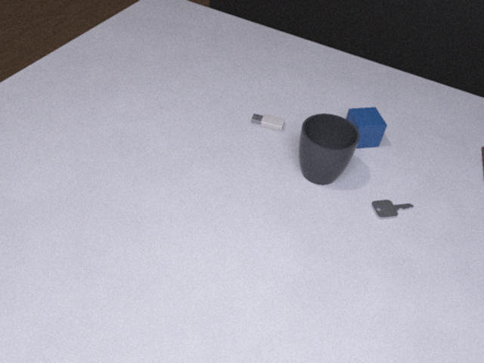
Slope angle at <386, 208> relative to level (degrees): 0
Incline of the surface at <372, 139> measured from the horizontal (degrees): 90
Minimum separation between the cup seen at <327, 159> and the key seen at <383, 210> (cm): 4.1
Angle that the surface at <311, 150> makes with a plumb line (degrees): 1
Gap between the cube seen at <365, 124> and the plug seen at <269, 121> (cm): 6.9
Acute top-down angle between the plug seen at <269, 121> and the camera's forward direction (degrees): 79
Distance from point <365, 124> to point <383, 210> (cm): 10.2
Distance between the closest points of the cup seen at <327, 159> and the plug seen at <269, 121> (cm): 4.9
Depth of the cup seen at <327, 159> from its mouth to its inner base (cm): 5.2
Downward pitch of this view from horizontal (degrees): 45
